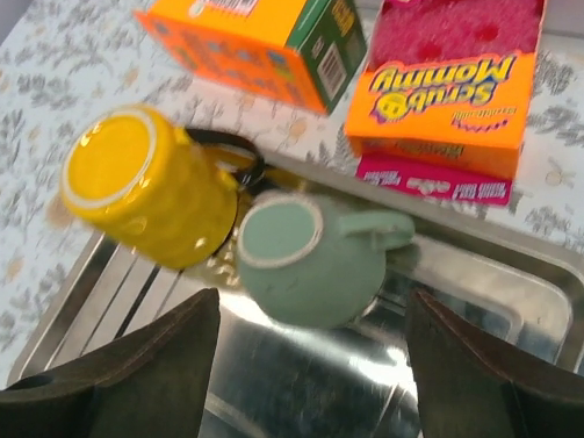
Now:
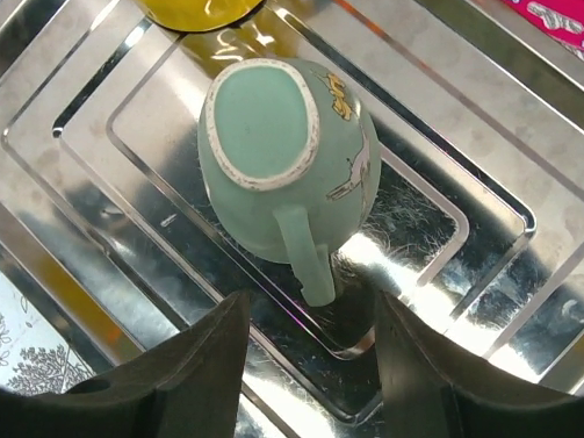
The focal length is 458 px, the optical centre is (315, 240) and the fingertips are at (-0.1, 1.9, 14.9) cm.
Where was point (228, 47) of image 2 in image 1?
[214, 267]
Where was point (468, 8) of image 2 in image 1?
[363, 201]
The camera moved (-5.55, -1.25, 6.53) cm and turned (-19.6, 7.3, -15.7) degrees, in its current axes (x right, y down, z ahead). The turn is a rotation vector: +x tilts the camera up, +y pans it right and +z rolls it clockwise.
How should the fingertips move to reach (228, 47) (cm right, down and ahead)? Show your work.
Match in image 1: (214, 267)
Lens distortion: small
Corrected for the turn = (214, 267) rotated by (19.6, -7.3, 15.7) degrees = (163, 66)
Disparity in x = 163 - 228 = -65 px
Pixels from centre = 163 - 315 = -152 px
Depth = (focal length · move right - pixels from centre · move ahead) / disparity = (458 · (-5.55) - (-152) · 6.53) / (-65) = (-2541.9 - (-992.56)) / (-65) = -1549.34 / (-65) = 23.8 cm
Right of the camera ≈ -4.6 cm
Down from the camera ≈ -10.2 cm
From the fingertips = (right, down, depth) - fingertips = (-4.6, -10.2, 23.8) - (-0.1, 1.9, 14.9) = (-4.5, -12.1, 8.9) cm
Would the fingertips close on that exact spot? no
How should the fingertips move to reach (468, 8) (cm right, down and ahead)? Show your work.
Match in image 1: (363, 201)
Lens distortion: small
Corrected for the turn = (363, 201) rotated by (19.6, -7.3, 15.7) degrees = (338, 43)
Disparity in x = 338 - 468 = -130 px
Pixels from centre = 338 - 315 = 23 px
Depth = (focal length · move right - pixels from centre · move ahead) / disparity = (458 · (-5.55) - 23 · 6.53) / (-130) = (-2541.9 - 150.19) / (-130) = -2692.09 / (-130) = 20.7 cm
Right of the camera = (x - centre x) · depth / focal length = (468 - 315) · 20.7 / 458 = 6.9 cm
Down from the camera = (y - centre y) · depth / focal length = (8 - 240) · 20.7 / 458 = -10.5 cm
From the fingertips = (right, down, depth) - fingertips = (6.9, -10.5, 20.7) - (-0.1, 1.9, 14.9) = (7.0, -12.4, 5.8) cm
Would the fingertips close on that exact spot? no
